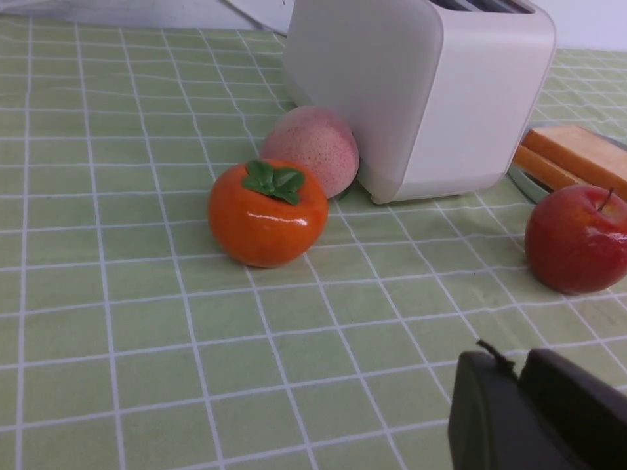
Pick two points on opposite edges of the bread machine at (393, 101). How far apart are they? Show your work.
True size ~ 20.7 cm
Edges: (296, 101), (536, 101)
Size in the image = 536 - 296 = 240 px
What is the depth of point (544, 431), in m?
0.09
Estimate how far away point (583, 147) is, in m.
0.54
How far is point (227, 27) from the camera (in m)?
0.72
